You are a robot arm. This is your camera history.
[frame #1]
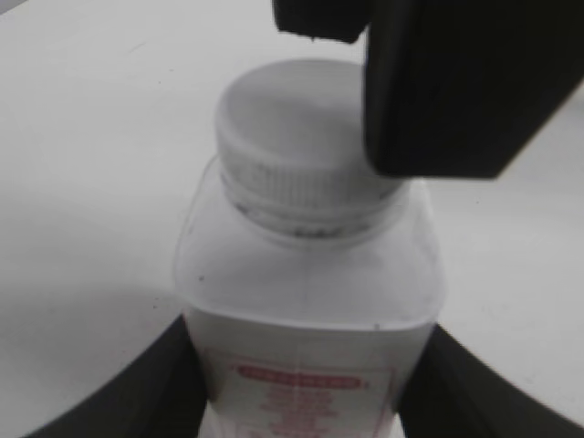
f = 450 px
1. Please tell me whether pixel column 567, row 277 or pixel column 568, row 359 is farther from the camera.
Pixel column 567, row 277
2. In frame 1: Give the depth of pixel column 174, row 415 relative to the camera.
3.4 inches
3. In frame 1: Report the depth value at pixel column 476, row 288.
7.2 inches
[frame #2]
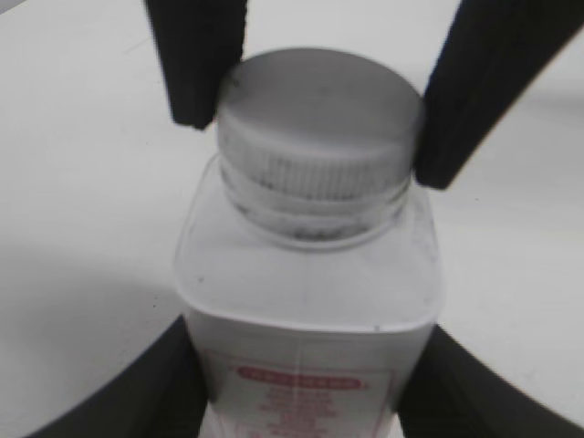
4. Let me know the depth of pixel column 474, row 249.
7.7 inches
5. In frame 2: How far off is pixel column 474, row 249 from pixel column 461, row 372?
4.8 inches
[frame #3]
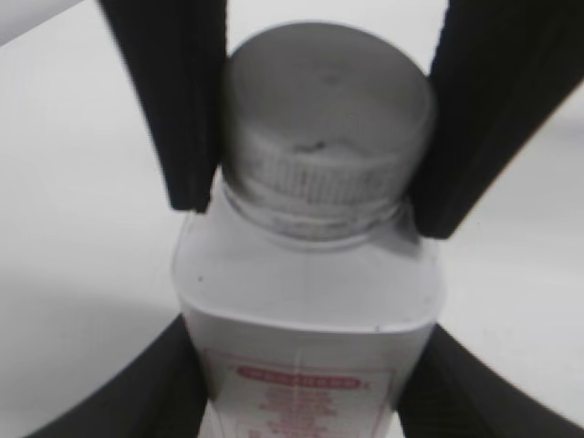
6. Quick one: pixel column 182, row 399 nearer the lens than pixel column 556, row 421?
No
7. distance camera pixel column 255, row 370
3.3 inches
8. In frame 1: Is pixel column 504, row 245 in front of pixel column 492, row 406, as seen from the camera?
No
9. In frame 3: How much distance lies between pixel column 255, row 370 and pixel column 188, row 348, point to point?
0.8 inches
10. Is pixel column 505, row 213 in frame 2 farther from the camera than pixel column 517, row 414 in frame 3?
Yes
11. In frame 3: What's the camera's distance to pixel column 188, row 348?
3.8 inches
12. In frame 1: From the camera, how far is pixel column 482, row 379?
3.2 inches
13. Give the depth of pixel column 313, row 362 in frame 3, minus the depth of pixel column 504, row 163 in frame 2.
-6.3 inches
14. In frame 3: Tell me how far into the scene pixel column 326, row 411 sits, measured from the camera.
3.5 inches
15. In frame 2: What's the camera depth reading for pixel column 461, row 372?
3.3 inches
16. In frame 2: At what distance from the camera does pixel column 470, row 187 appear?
8.7 inches
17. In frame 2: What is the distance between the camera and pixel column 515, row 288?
7.3 inches
